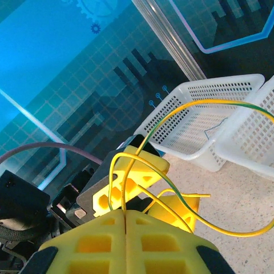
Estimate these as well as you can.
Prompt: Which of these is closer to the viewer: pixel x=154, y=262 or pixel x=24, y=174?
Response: pixel x=154, y=262

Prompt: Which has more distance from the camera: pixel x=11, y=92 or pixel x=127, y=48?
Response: pixel x=127, y=48

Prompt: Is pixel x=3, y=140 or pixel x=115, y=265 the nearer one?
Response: pixel x=115, y=265

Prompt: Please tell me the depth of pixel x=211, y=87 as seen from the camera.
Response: 67 cm

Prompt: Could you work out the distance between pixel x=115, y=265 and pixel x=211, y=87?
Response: 67 cm

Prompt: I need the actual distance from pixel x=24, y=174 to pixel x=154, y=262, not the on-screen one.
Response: 68 cm

